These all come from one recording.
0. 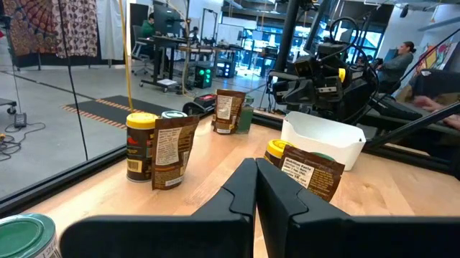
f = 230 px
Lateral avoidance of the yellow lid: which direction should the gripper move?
right
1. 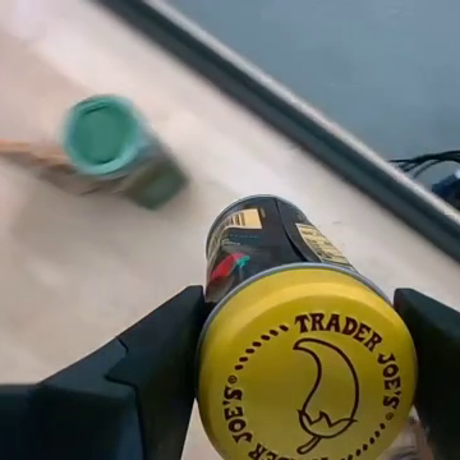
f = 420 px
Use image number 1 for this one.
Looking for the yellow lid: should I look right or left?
right
